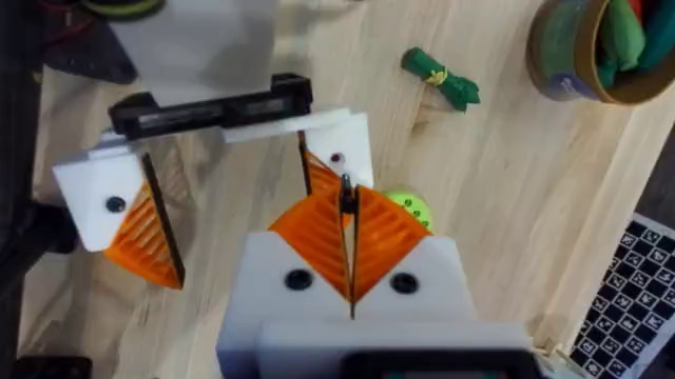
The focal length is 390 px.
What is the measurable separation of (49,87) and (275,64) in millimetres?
200

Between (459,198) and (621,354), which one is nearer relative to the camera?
(459,198)

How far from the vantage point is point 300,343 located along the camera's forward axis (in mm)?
98

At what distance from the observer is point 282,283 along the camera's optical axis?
13.9cm

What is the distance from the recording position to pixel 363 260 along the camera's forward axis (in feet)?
0.510

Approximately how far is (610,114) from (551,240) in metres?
0.193

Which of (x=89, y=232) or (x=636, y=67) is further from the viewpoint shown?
(x=636, y=67)

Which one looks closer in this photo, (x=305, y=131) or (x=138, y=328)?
(x=305, y=131)

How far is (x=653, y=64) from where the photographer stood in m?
0.427

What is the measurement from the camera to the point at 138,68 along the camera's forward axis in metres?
0.150

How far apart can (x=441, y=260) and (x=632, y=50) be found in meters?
0.377

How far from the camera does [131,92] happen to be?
0.357m

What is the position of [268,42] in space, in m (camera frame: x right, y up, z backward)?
(-0.031, 0.059, -0.159)

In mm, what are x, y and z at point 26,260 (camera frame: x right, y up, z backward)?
(-250, -61, -305)

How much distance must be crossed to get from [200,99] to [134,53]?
2.02 inches

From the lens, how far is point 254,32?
150mm

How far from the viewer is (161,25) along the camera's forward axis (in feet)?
0.424
